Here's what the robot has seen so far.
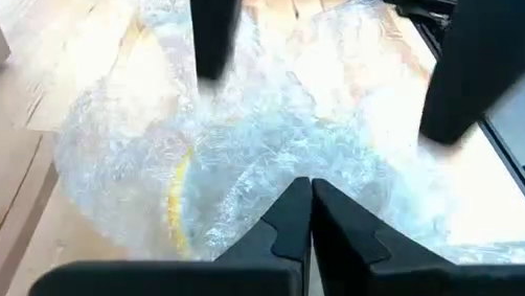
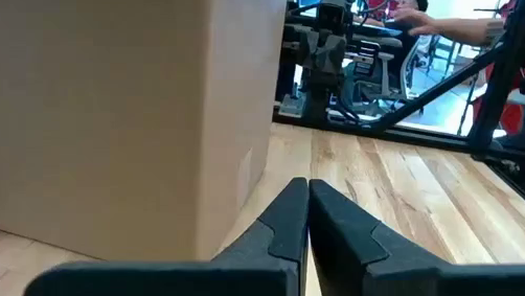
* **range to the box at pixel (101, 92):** 230 millimeters.
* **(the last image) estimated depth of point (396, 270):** 53 millimeters.
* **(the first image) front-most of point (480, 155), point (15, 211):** Point (15, 211).
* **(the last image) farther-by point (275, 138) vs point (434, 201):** 160 millimeters.
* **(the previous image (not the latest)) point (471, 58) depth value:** 77 millimeters.
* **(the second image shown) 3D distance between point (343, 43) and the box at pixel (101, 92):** 458 millimeters.
